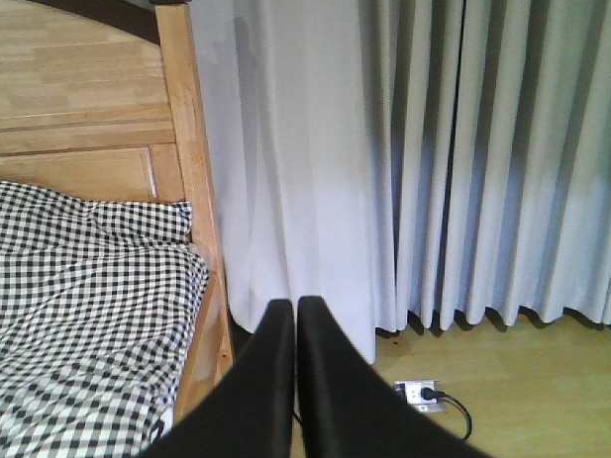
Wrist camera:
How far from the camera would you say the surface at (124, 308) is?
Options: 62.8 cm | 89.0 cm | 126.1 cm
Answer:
89.0 cm
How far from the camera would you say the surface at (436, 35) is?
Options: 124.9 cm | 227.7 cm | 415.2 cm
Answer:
124.9 cm
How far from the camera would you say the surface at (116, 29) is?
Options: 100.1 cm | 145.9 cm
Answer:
100.1 cm
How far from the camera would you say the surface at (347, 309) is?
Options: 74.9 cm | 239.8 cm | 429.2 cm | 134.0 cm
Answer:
134.0 cm
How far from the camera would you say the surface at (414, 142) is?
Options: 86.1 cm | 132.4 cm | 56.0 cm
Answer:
132.4 cm
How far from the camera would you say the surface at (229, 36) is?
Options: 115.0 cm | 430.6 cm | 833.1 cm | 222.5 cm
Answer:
115.0 cm
